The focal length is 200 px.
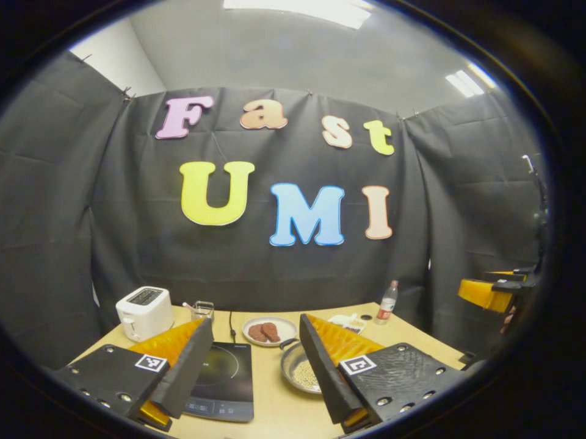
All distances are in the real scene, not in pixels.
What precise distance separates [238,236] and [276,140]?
0.58 metres

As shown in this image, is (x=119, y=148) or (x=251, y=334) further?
(x=119, y=148)

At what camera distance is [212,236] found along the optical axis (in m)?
0.83

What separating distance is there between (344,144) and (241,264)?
91.9 centimetres

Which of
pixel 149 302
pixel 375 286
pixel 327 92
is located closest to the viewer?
pixel 149 302

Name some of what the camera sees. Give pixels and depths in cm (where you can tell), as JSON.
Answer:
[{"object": "cable", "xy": [232, 330]}, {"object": "black induction cooktop", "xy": [226, 378]}, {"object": "white toaster", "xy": [144, 311], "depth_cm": 39.9}, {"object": "small wire holder", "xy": [202, 309]}, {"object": "handle", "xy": [288, 342], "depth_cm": 54.2}, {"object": "pot", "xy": [298, 372]}]

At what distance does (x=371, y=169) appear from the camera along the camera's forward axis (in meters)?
1.05

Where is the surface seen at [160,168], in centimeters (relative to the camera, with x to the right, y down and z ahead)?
(-63.9, -29.6, 76.6)

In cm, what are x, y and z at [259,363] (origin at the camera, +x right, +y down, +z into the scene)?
(-7.8, 50.8, 44.0)

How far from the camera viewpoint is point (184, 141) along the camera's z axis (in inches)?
31.56

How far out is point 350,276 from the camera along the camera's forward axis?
3.264 ft

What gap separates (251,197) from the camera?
0.88 metres

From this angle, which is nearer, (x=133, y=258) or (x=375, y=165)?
(x=133, y=258)

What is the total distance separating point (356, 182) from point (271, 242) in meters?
0.59

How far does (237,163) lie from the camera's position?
861 mm

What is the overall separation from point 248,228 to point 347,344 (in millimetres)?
808

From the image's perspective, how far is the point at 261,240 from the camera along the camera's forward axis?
2.895 ft

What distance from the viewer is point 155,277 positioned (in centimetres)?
73.9
